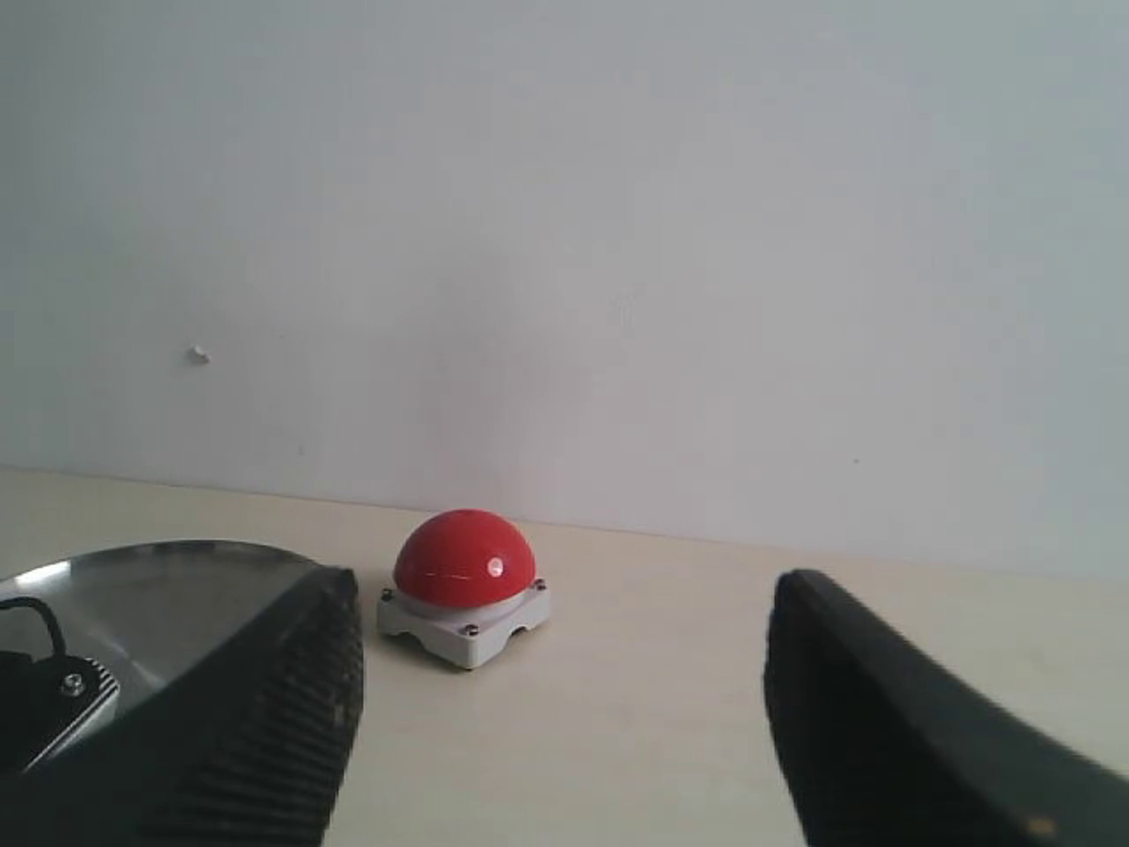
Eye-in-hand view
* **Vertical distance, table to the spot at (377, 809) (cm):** 0
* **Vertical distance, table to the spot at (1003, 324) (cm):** 19
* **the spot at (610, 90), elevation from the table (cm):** 34
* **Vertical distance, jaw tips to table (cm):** 24
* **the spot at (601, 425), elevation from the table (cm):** 9
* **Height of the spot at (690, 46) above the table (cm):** 37
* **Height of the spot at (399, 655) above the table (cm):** 0
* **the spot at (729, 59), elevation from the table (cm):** 36
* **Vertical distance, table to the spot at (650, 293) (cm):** 20
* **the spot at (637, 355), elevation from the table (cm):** 15
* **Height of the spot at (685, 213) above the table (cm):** 26
